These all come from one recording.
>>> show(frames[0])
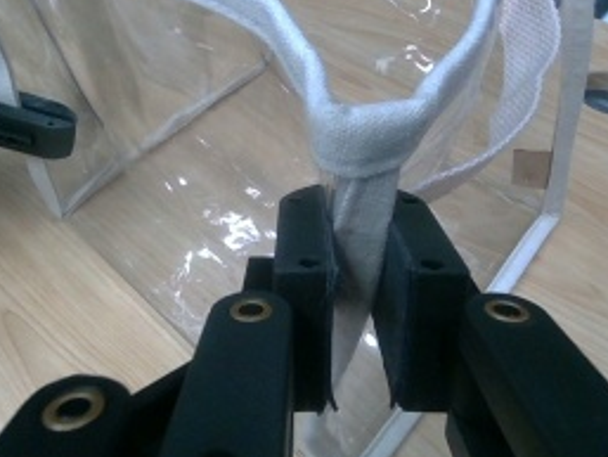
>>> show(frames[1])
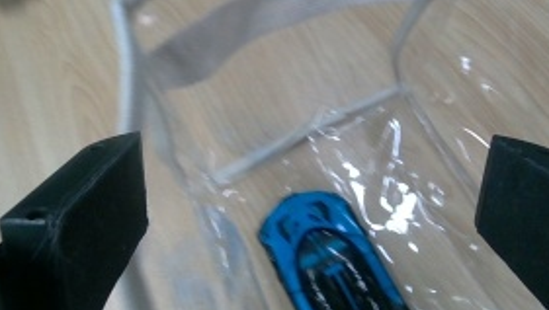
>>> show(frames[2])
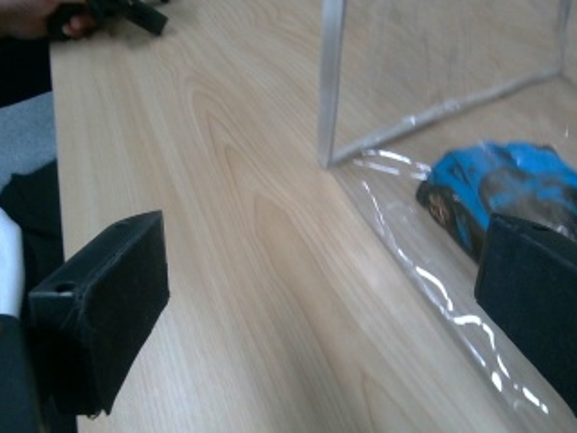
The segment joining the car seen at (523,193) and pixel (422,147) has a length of 3 inches.
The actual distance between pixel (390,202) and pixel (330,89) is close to 3 inches.
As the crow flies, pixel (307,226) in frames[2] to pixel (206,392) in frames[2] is 4 inches.
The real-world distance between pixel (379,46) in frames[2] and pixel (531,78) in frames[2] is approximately 5 inches.
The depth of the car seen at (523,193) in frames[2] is 8 inches.
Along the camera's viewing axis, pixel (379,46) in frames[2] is 14 inches out.
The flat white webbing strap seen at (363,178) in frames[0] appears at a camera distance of 3 inches.
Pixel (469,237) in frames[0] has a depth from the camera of 12 inches.
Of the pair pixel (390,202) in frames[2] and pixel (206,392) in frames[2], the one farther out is pixel (390,202) in frames[2].
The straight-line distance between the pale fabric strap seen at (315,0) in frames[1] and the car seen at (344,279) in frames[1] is 7 inches.
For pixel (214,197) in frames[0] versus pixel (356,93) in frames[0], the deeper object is pixel (356,93) in frames[0].
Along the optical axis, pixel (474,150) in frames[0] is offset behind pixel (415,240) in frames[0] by 10 inches.
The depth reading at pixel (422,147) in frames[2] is 11 inches.
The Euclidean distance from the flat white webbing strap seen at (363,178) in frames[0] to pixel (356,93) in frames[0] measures 13 inches.
